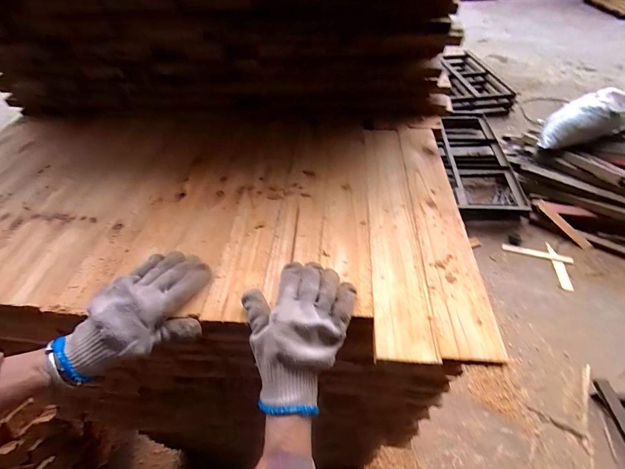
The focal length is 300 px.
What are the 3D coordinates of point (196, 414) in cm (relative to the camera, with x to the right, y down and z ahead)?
(-27.0, 42.0, 70.4)

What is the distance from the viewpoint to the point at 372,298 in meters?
0.382

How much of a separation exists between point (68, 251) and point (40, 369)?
0.198m

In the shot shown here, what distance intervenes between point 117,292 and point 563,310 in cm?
265.4

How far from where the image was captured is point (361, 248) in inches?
17.21

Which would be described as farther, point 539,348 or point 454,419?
point 539,348

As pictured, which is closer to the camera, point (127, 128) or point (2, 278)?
point (2, 278)

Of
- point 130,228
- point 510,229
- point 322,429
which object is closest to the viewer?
point 130,228

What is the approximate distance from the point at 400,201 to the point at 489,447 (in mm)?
1783

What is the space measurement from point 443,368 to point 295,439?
257 mm

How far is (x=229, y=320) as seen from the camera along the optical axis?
37.6 centimetres

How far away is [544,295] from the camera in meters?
2.168

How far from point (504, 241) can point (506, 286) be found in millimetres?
415

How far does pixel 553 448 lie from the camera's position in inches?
62.61

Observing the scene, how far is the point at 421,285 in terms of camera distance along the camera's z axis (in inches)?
15.48

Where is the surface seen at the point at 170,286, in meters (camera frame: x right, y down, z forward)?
(-0.179, 0.065, 0.382)

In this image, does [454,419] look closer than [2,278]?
No

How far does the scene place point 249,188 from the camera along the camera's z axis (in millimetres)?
536

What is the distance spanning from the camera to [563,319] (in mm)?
2036

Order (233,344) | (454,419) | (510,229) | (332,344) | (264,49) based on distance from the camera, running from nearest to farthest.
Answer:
1. (332,344)
2. (233,344)
3. (264,49)
4. (454,419)
5. (510,229)

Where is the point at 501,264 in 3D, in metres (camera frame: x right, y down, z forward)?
(1.433, 0.231, 2.292)

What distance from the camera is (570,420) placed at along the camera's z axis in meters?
1.651

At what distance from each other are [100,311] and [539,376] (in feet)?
7.497
